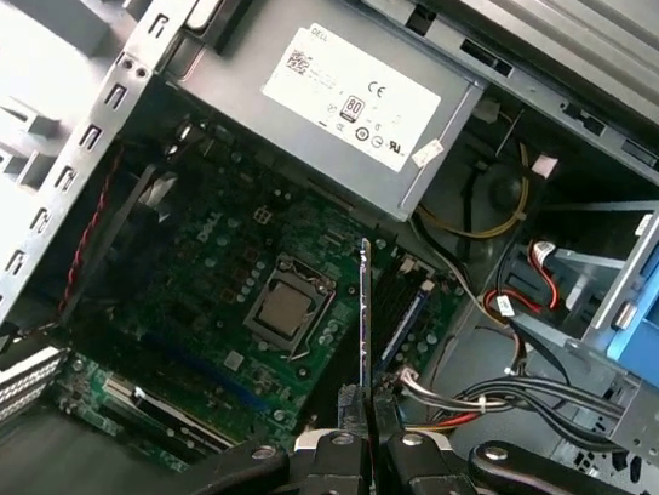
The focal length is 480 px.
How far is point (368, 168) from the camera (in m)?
0.236
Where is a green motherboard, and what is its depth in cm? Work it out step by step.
Pixel: (235, 333)
Edge pixels: (198, 422), (338, 206)
Size in pixels = sqrt((338 - 198)^2 + (422 - 206)^2) = 257 px
Actual size: about 18.3 cm
Distance = focal length * actual size / size in pixels = 480 * 18.3 / 257 = 34.2 cm
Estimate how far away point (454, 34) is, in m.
0.226
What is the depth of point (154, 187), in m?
0.275
